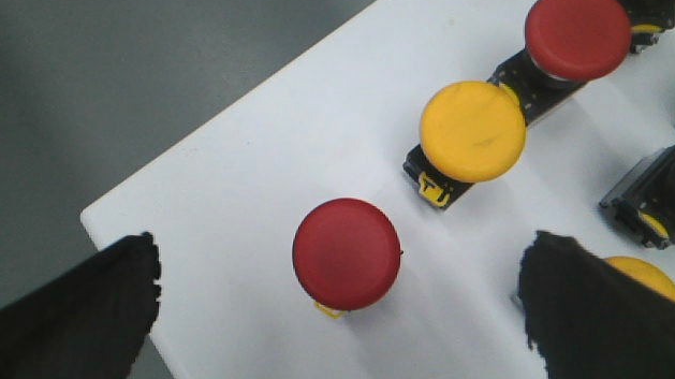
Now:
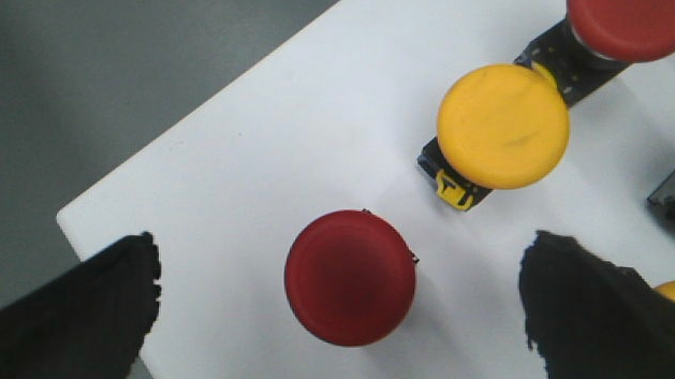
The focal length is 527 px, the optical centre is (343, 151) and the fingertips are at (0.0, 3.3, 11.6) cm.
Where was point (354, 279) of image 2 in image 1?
[351, 254]
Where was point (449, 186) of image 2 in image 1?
[429, 186]
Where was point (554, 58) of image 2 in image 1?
[517, 79]
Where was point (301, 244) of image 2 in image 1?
[306, 226]
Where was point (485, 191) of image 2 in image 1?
[460, 189]
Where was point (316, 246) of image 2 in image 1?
[319, 227]
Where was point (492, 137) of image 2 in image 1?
[463, 139]
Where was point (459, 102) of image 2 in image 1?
[437, 110]
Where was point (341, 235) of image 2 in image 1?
[341, 218]
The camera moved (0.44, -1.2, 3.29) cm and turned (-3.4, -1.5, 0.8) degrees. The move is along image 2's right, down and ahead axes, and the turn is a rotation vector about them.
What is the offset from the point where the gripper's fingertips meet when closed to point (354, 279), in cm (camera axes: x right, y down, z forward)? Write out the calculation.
In image 1: (351, 254)
Lens distortion: small
With the camera's turn undone = (351, 254) rotated by (3.4, 1.5, -0.8) degrees = (366, 222)
Disparity in y = 222 - 279 = -57 px
Pixels from centre = 222 - 151 = 71 px
Depth = (focal length * move down - pixels from centre * move ahead) / disparity = (527 * (-1.2) - 71 * 3.29) / (-57) = (-632.4 - 233.59) / (-57) = -865.99 / (-57) = 15.2 cm
Right of the camera = (x - centre x) * depth / focal length = (354 - 343) * 15.2 / 527 = 0.3 cm
Down from the camera = (y - centre y) * depth / focal length = (279 - 151) * 15.2 / 527 = 3.7 cm
Offset = (right, down, depth) - fingertips = (0.3, 3.7, 15.2) - (0.0, 3.3, 11.6) = (0.3, 0.4, 3.6) cm
Between the fingers? no
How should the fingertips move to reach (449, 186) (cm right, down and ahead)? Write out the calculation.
In image 1: (429, 186)
Lens distortion: small
With the camera's turn undone = (429, 186) rotated by (3.4, 1.5, -0.8) degrees = (443, 153)
Disparity in y = 153 - 186 = -33 px
Pixels from centre = 153 - 151 = 2 px
Depth = (focal length * move down - pixels from centre * move ahead) / disparity = (527 * (-1.2) - 2 * 3.29) / (-33) = (-632.4 - 6.58) / (-33) = -638.98 / (-33) = 19.4 cm
Right of the camera = (x - centre x) * depth / focal length = (449 - 343) * 19.4 / 527 = 3.9 cm
Down from the camera = (y - centre y) * depth / focal length = (186 - 151) * 19.4 / 527 = 1.3 cm
Offset = (right, down, depth) - fingertips = (3.9, 1.3, 19.4) - (0.0, 3.3, 11.6) = (3.9, -2.0, 7.8) cm
Between the fingers? no
